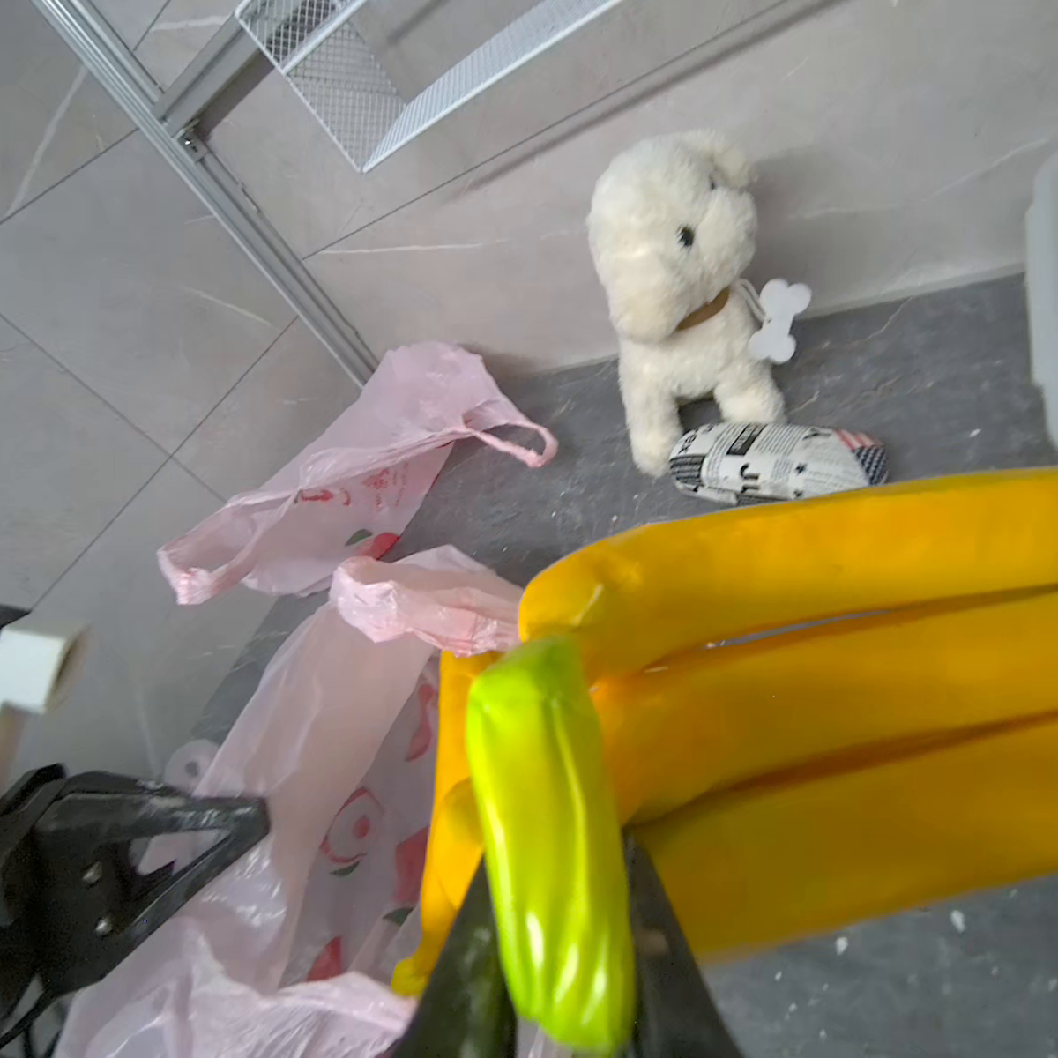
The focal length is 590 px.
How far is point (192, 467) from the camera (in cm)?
74.6
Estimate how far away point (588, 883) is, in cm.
6.2
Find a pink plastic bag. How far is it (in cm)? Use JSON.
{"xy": [334, 509], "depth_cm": 64.0}
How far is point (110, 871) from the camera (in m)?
0.241
